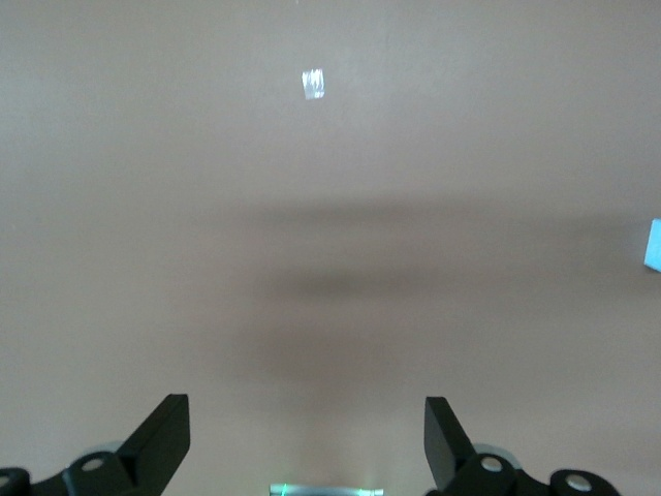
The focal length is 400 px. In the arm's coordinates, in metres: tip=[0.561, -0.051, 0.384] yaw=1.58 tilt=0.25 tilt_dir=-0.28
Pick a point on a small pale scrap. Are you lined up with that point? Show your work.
Small pale scrap: pixel (313, 78)
Going straight down, the gripper lands at: (347, 203)
Offset right in the picture ≈ -0.041 m
Offset up in the picture ≈ 0.155 m
Picture right, in the arm's axes = (cos(yaw), sin(yaw)) = (cos(1.58), sin(1.58)) = (-0.009, 1.000)
Picture up, in the arm's axes = (-sin(yaw), cos(yaw)) = (-1.000, -0.009)
Move = offset right × picture right + offset up × picture up = -0.041 × (-0.009, 1.000) + 0.155 × (-1.000, -0.009) = (-0.155, -0.042) m
New position = tip + move = (0.561, -0.051) + (-0.155, -0.042) = (0.406, -0.093) m
Length of the move = √((-0.155)² + (-0.042)²) = 0.161 m
Lined up (within 0.02 m)? 0.161 ≥ 0.02, so no
